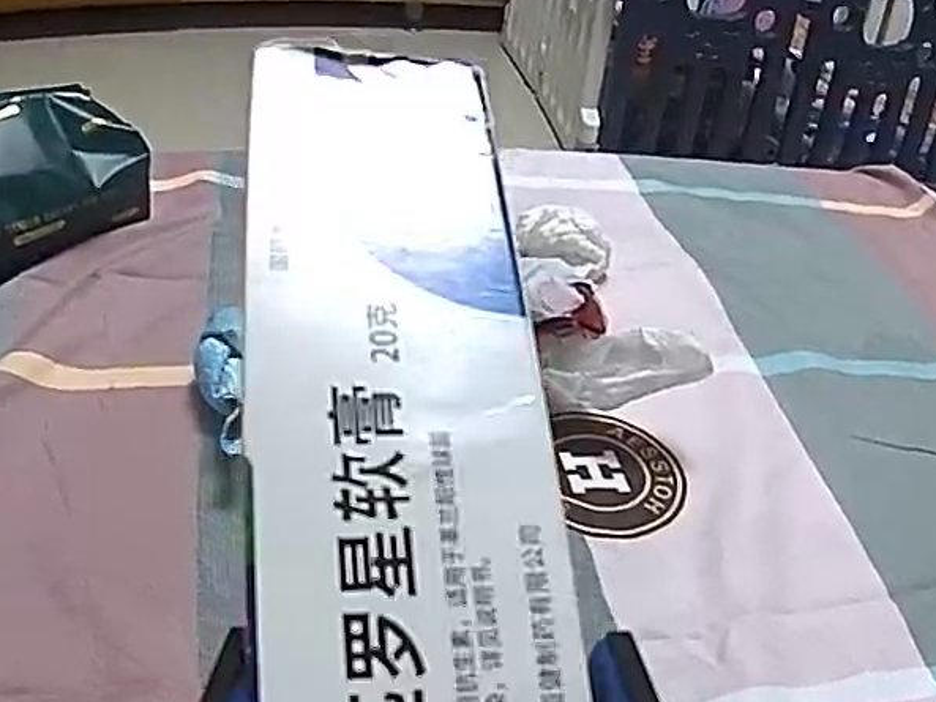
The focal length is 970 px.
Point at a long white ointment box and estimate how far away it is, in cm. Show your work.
Pixel: (404, 477)
Opposite edges: (249, 484), (556, 463)
Size in the image = √((556 − 249)² + (484 − 463)²) = 308 px
Real size ≈ 3.9 cm
Depth = focal length × real size ÷ size in the image = 970 × 3.9 ÷ 308 = 12.3 cm
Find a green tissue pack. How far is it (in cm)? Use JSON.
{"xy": [2, 201], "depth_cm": 45.9}
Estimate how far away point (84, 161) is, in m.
0.49
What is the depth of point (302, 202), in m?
0.14
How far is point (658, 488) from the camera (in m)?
0.42
